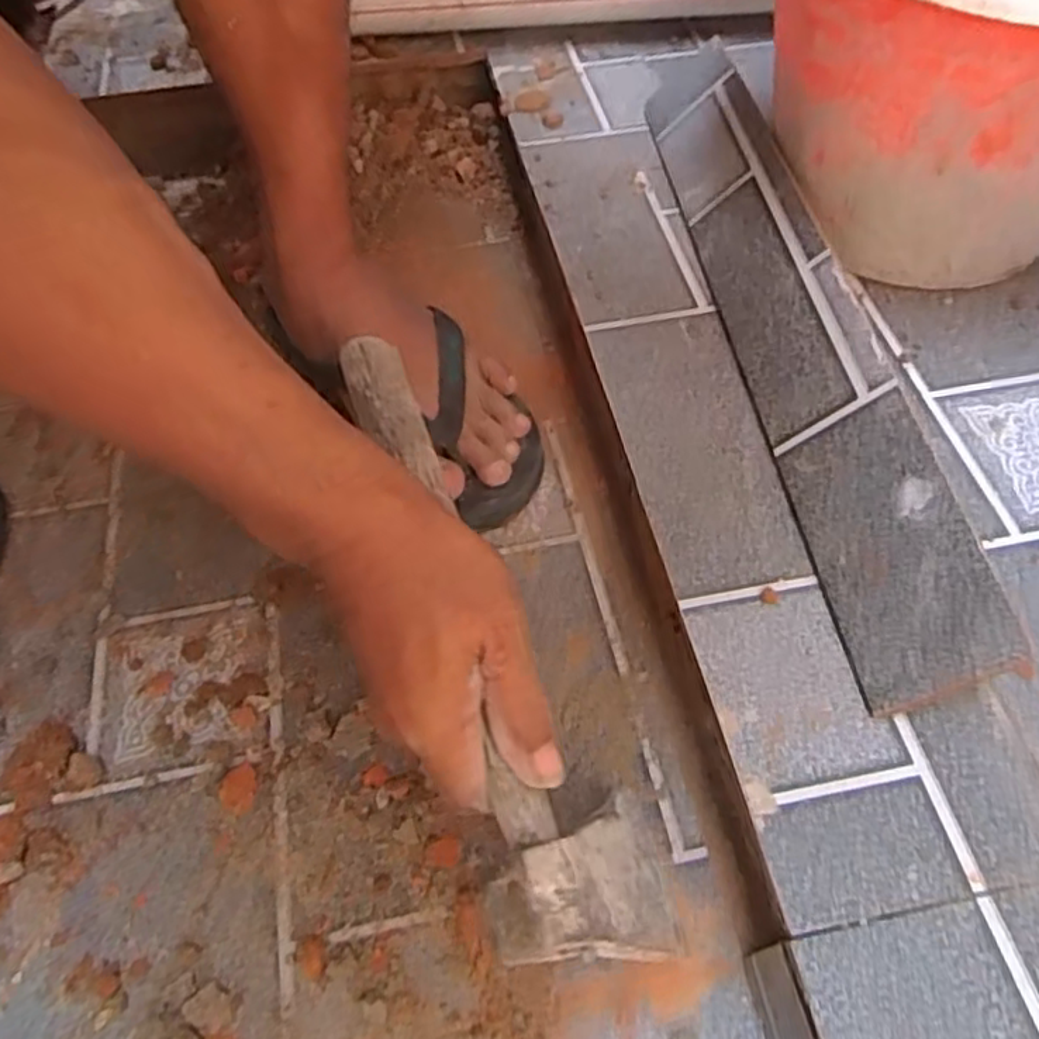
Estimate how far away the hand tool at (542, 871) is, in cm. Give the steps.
Opposite edges: (382, 340), (546, 964)
Physical size across the line of sight ≈ 29.3 cm
Size in pixels = √((546 - 382)² + (964 - 340)²) = 645 px
Focal length ≈ 810 px
Depth = focal length × physical size / size in pixels = 810 × 29.3 / 645 = 36.8 cm
